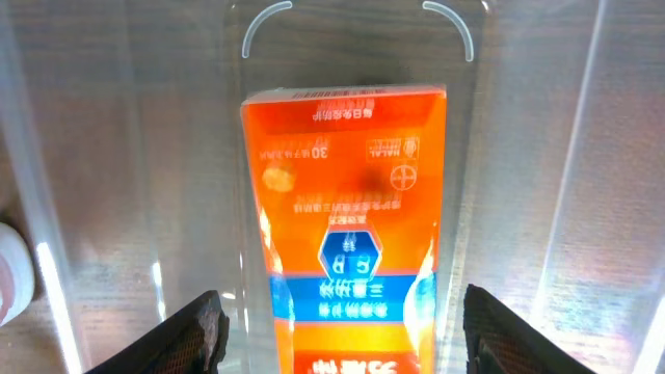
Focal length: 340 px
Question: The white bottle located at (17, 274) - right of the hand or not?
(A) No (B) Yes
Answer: (A) No

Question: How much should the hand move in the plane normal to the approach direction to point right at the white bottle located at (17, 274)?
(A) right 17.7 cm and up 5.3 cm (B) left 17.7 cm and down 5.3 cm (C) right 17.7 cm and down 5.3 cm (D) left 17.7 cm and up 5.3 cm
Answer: (B) left 17.7 cm and down 5.3 cm

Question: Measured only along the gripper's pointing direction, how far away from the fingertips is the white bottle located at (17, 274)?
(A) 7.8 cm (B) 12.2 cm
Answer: (A) 7.8 cm

